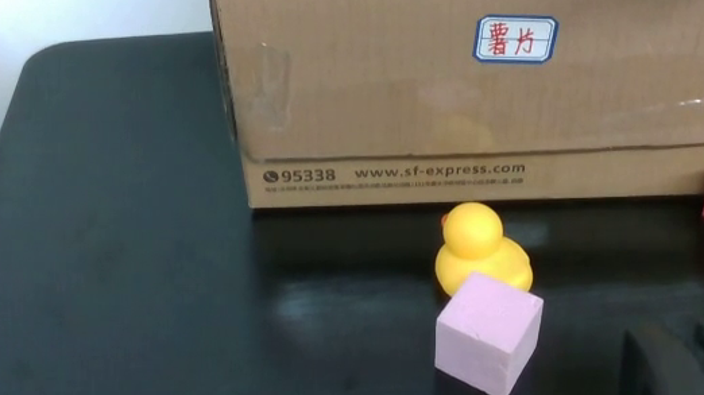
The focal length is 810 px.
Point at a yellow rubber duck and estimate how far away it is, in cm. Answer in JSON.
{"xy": [478, 246], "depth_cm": 41.1}
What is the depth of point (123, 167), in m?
0.524
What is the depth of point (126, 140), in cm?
54.6
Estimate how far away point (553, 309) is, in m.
0.422
